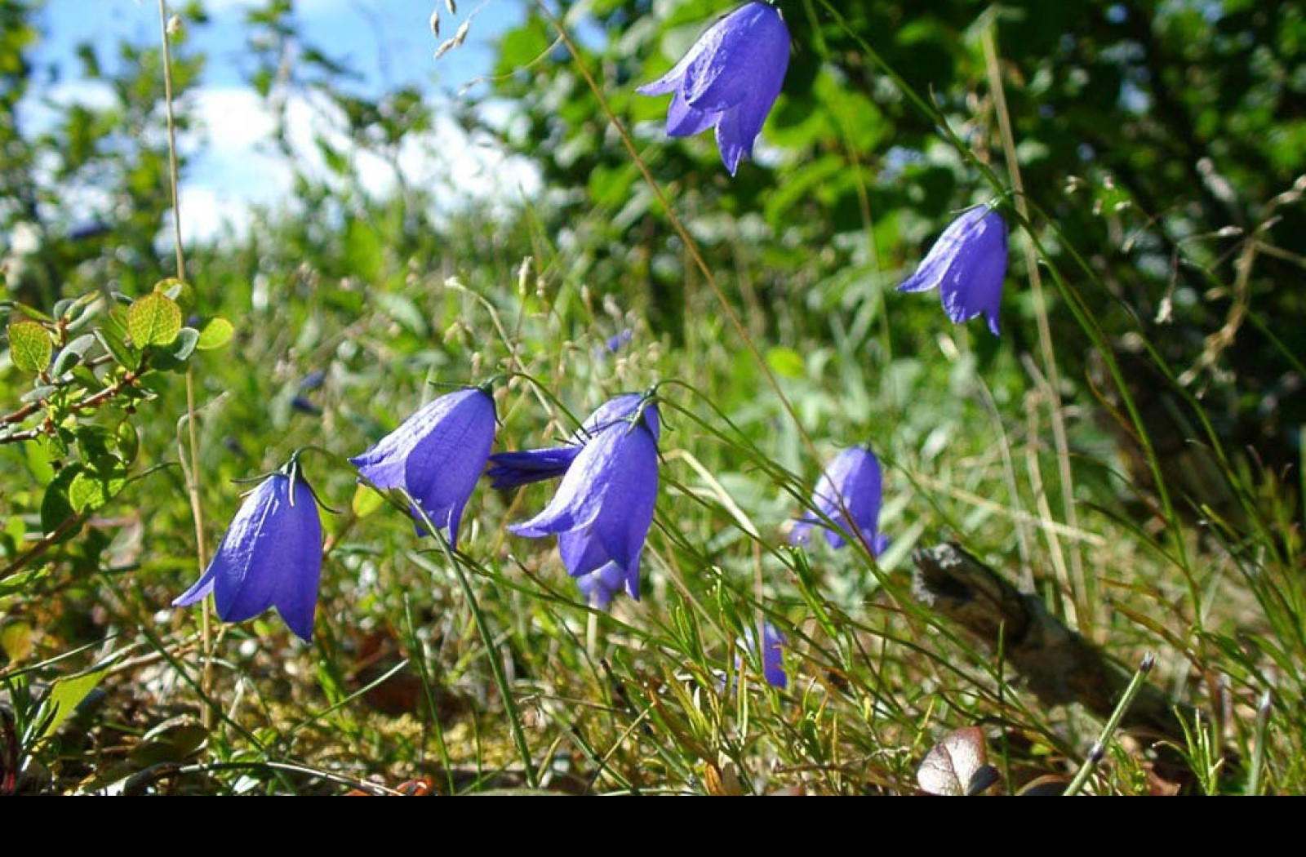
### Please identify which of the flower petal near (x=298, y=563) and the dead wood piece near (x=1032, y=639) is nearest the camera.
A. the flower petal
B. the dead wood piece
A

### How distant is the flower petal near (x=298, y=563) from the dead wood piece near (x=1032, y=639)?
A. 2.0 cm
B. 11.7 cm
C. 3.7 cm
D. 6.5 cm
B

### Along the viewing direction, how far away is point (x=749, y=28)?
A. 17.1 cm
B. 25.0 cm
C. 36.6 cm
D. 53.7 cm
B

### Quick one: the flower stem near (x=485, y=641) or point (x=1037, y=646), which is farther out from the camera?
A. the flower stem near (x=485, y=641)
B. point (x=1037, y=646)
B

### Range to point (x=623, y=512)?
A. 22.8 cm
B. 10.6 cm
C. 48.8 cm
A

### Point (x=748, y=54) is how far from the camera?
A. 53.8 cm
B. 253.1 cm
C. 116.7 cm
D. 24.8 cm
D

